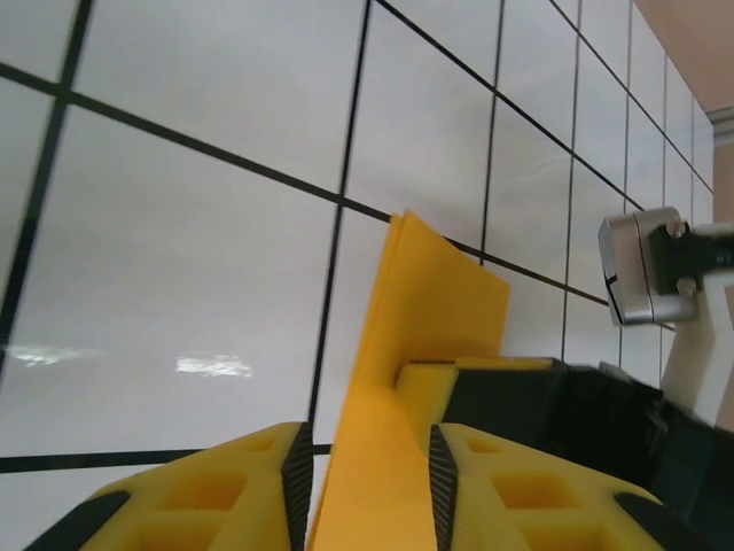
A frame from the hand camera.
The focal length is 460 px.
Prompt: The point at (x=65, y=327) vs the paper at (x=442, y=304): is the first one farther from the camera? Yes or no?
Response: no

Prompt: Identify whichever of the point at (x=423, y=348) and the point at (x=184, y=181) lies farther from the camera.
Response: the point at (x=423, y=348)

Prompt: Say the depth of the point at (x=432, y=46).
Response: around 23.2 centimetres

Prompt: i need the depth for the point at (x=140, y=119)
Response: around 13.9 centimetres

